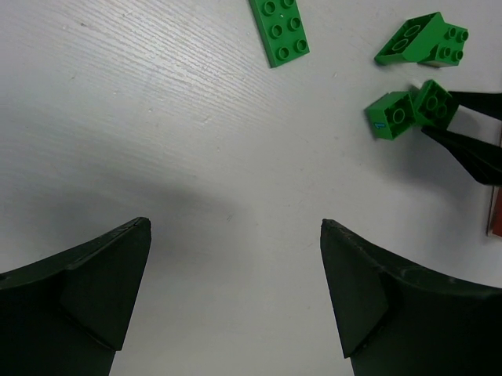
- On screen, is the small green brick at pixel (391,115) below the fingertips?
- No.
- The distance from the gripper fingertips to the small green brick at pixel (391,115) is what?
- 197 millimetres.
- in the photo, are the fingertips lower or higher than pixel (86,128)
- Lower.
